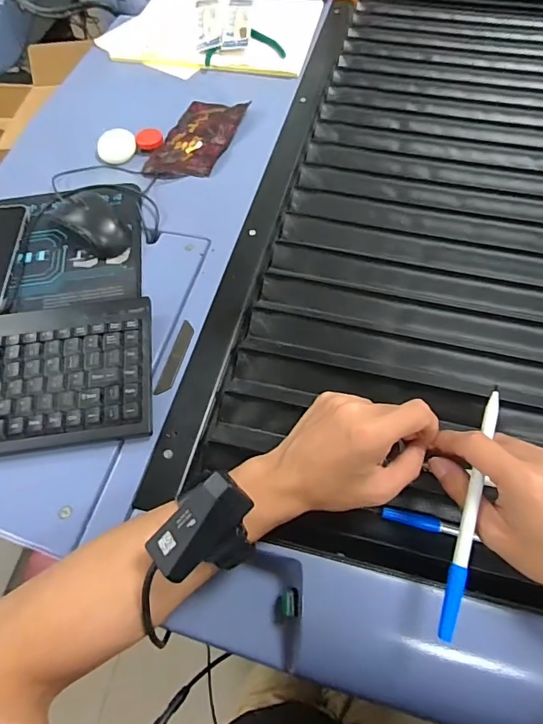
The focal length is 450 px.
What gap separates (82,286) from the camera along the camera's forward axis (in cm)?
50.4

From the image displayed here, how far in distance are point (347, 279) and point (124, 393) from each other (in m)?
0.274

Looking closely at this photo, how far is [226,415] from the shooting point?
1.407ft

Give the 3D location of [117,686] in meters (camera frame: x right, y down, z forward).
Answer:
(-0.380, 0.799, 1.112)

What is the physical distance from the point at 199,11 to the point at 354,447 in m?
0.847

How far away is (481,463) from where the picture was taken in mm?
305

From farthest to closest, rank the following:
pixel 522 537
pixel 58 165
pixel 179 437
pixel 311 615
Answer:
pixel 58 165 > pixel 179 437 > pixel 311 615 > pixel 522 537

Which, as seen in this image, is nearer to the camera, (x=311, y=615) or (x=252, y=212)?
(x=311, y=615)

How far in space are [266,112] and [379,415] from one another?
1.739 feet

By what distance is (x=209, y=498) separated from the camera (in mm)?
285

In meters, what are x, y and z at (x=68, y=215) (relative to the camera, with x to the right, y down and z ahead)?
(-0.239, -0.172, 0.530)

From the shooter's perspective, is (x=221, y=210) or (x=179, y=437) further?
(x=221, y=210)

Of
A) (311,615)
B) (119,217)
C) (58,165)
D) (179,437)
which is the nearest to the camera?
(311,615)

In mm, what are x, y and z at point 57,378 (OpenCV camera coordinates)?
(-199, 15, 421)

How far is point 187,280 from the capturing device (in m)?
0.505

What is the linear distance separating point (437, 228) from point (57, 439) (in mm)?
474

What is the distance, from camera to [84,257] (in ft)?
1.727

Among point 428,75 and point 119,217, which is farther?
point 428,75

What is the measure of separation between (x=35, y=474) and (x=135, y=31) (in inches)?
30.32

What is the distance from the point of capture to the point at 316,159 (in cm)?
61.1

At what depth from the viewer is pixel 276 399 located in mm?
426

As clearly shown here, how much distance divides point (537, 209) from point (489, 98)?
0.788 feet

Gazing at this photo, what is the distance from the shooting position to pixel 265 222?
21.61 inches
